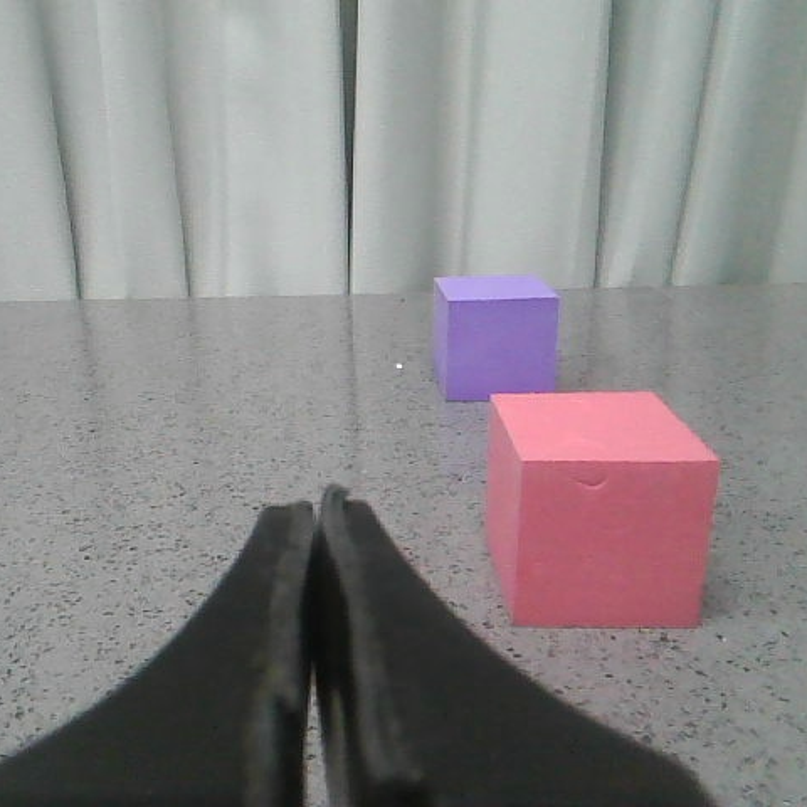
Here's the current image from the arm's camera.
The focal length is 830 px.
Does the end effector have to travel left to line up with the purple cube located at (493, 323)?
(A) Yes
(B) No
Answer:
B
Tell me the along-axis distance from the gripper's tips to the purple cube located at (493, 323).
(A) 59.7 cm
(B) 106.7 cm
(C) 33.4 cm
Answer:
C
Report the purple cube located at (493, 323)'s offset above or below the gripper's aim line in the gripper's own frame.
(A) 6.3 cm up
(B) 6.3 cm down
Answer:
B
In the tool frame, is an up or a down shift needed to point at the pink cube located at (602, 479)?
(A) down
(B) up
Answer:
A
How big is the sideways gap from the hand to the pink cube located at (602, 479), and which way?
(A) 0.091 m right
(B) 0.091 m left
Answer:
A
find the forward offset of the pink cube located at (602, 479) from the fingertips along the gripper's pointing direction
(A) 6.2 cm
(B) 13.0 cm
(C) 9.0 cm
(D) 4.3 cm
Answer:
B
